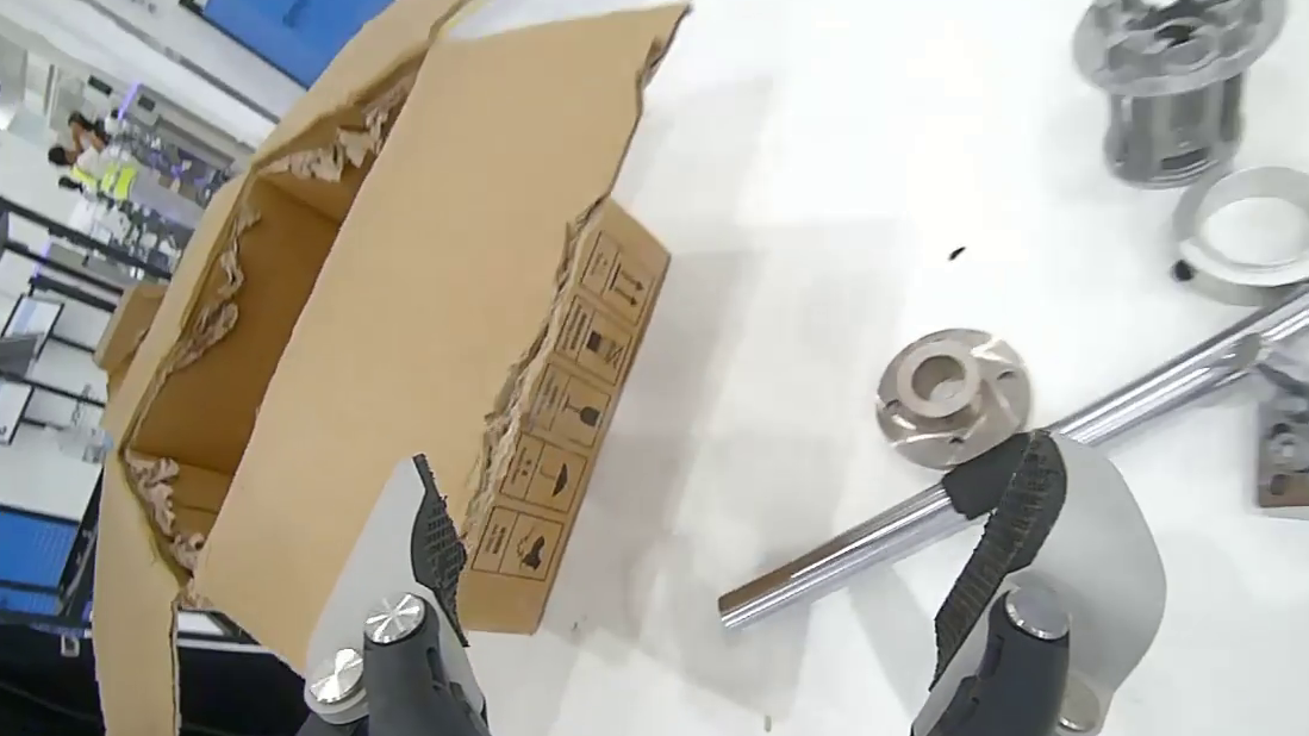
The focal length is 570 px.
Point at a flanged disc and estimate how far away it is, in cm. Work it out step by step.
Pixel: (951, 388)
Edges: (881, 431), (1022, 360)
Apparent span = sqrt((1022 - 881)^2 + (431 - 360)^2) = 158 px
Physical span: about 5.8 cm
Distance = focal length * physical span / apparent span = 570 * 5.8 / 158 = 20.9 cm
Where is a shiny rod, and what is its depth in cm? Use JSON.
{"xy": [1116, 409], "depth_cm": 18.2}
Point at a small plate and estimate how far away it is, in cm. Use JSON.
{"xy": [1307, 446], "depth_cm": 15.2}
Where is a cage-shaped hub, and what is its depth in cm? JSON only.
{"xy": [1177, 66], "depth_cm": 15.8}
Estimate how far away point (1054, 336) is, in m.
0.208
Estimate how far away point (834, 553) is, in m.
0.222
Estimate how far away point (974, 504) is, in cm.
19.5
